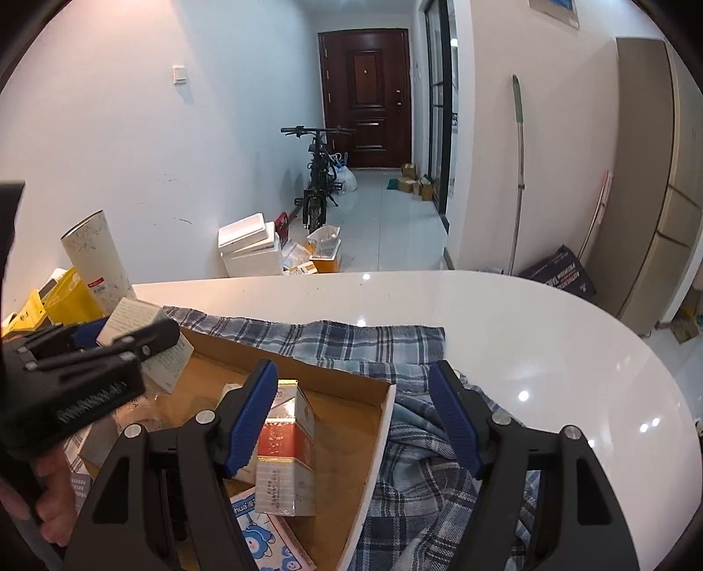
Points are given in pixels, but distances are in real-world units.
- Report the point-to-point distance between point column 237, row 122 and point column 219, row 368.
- Close to 159.1 centimeters.
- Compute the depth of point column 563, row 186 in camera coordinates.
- Point column 563, row 186 sits about 100.8 centimeters away.
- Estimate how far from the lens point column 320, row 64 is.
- Estimated at 268.6 centimeters.
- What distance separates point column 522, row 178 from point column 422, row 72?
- ~225.6 centimeters
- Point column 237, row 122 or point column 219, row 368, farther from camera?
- I'd go with point column 237, row 122.
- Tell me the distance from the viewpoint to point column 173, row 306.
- 33.1 centimeters.
